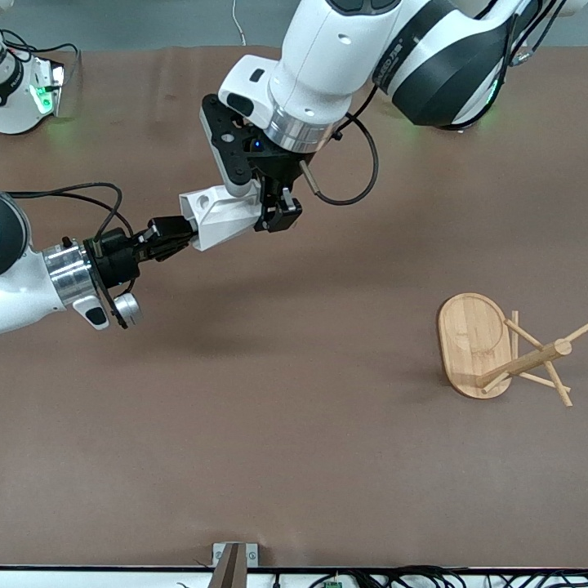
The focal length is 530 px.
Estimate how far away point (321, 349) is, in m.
1.097
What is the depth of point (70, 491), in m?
1.012
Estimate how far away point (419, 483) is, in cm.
100.1
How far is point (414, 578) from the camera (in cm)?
95.4
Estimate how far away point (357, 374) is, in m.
1.078
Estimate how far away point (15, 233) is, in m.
0.599
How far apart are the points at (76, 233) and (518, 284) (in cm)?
97.6
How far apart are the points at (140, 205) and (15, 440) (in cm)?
56.6
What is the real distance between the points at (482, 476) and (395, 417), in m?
0.186
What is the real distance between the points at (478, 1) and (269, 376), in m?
0.799
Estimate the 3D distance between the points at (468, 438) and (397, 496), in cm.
18.1
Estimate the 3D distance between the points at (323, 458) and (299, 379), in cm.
15.8
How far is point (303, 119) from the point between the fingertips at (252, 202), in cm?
23.2
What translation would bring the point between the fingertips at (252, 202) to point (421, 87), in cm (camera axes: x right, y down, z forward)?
14.9, -6.5, -25.2
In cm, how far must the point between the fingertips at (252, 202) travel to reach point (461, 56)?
33.6
